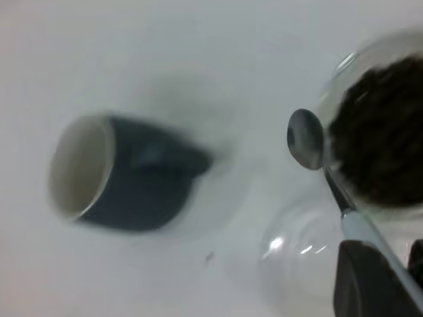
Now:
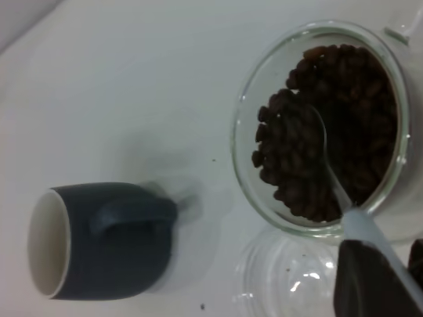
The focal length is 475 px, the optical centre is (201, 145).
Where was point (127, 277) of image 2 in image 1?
[147, 214]
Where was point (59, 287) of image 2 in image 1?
[87, 208]
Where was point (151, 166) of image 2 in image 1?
[181, 114]
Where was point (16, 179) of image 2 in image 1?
[12, 91]
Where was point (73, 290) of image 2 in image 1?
[98, 215]
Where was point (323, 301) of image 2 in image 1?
hidden
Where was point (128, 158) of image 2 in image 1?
[155, 100]
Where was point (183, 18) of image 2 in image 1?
out of view
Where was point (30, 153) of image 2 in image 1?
[35, 68]
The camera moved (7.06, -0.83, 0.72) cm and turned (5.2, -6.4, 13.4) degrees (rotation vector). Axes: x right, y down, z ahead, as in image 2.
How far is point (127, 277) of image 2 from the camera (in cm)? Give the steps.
In image 1: (147, 214)
Lens distortion: small
With the camera's turn undone = (147, 214) rotated by (-5.2, 6.4, -13.4) degrees = (222, 263)
Disparity in x = 222 - 127 = 95 px
Pixels from centre = 222 - 201 = 21 px
Depth = (focal length * move right - pixels from centre * move ahead) / disparity = (475 * 7.06 - 21 * 0.72) / 95 = (3353.5 - 15.12) / 95 = 3338.38 / 95 = 35.1 cm
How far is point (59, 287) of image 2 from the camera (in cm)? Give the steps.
In image 1: (87, 208)
Lens distortion: small
With the camera's turn undone = (87, 208) rotated by (-5.2, 6.4, -13.4) degrees = (162, 269)
Disparity in x = 162 - 59 = 103 px
Pixels from centre = 162 - 201 = -39 px
Depth = (focal length * move right - pixels from centre * move ahead) / disparity = (475 * 7.06 - (-39) * 0.72) / 103 = (3353.5 - (-28.08)) / 103 = 3381.58 / 103 = 32.8 cm
